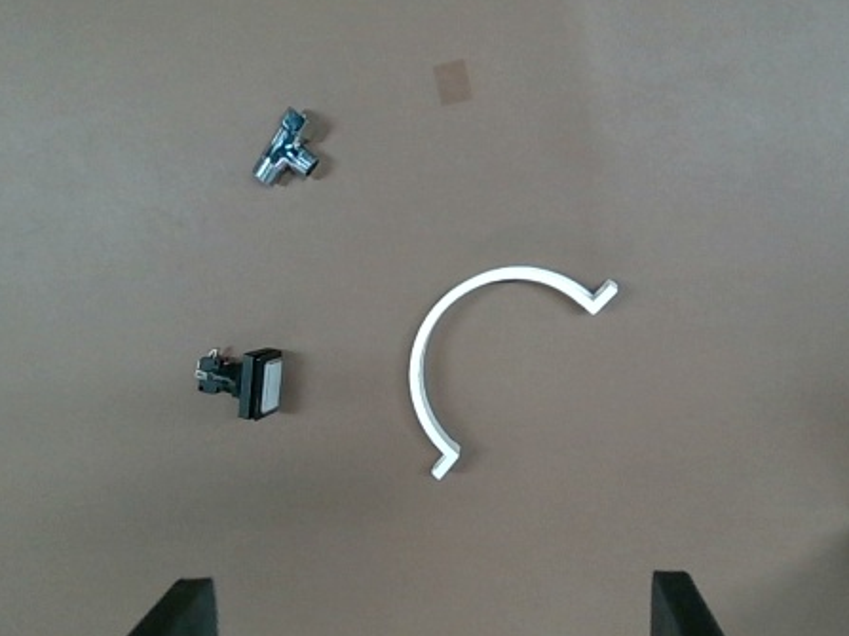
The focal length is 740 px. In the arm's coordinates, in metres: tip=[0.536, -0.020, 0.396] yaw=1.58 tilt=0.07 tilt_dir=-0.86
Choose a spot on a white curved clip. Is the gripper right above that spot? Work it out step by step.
White curved clip: pixel (513, 274)
Where the gripper would land: (500, 323)
Gap right in the image ≈ 0.010 m
Gap up in the image ≈ 0.038 m
Image right, in the arm's axes = (cos(yaw), sin(yaw)) = (cos(1.58), sin(1.58)) = (-0.009, 1.000)
Image up, in the arm's axes = (-sin(yaw), cos(yaw)) = (-1.000, -0.009)
Move = gap right * image right + gap up * image up = 0.010 * (-0.009, 1.000) + 0.038 * (-1.000, -0.009) = (-0.038, 0.010) m
Goal = tip + move = (0.536, -0.020) + (-0.038, 0.010) = (0.498, -0.010) m
Distance to move = sqrt((-0.038)^2 + 0.010^2) = 0.039 m
Lined up (within 0.02 m)? 0.039 >= 0.02, so no
